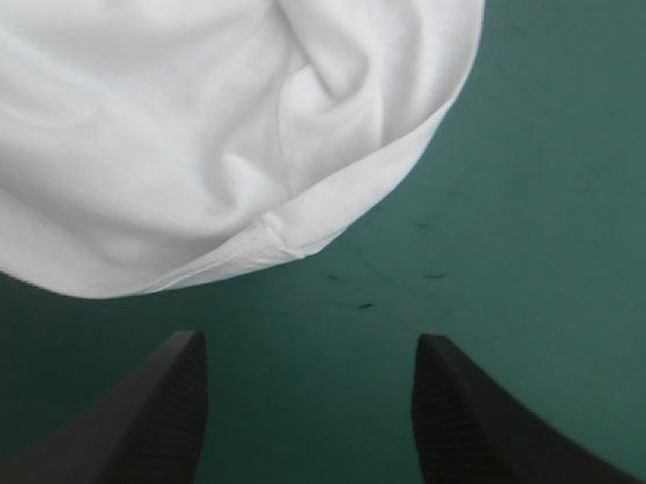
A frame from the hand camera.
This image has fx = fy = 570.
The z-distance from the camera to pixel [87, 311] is 0.224 m.
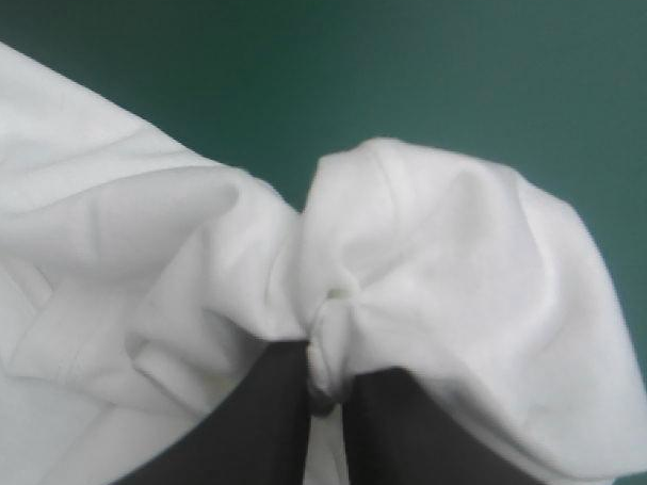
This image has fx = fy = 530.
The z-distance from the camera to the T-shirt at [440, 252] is 0.102 m.
